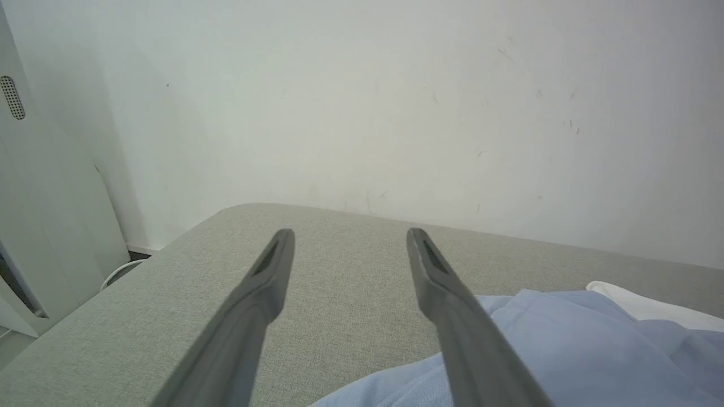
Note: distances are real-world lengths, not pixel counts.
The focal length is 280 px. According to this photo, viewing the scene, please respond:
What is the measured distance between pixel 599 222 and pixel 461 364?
0.77 metres

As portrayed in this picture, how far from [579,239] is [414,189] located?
410 millimetres

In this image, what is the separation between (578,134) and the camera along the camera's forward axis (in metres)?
0.56

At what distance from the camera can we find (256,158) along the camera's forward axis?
72.1cm

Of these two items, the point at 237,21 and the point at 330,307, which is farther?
the point at 237,21

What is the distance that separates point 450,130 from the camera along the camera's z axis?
60.3 centimetres

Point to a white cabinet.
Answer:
(44,214)

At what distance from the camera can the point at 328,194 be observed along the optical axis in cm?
72.5

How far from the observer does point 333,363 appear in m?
0.25

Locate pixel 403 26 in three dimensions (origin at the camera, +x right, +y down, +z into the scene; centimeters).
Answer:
(8.3, -37.8, 53.9)

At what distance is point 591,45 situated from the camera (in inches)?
19.40

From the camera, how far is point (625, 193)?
0.58 meters

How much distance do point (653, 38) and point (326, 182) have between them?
0.72 meters

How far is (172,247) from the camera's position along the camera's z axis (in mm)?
431

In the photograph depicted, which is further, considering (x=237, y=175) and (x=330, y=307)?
(x=237, y=175)

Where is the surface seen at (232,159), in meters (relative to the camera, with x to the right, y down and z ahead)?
(-0.346, -0.153, 0.736)

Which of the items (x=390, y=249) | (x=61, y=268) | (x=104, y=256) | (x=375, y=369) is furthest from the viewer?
(x=104, y=256)

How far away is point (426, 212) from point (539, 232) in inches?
10.67
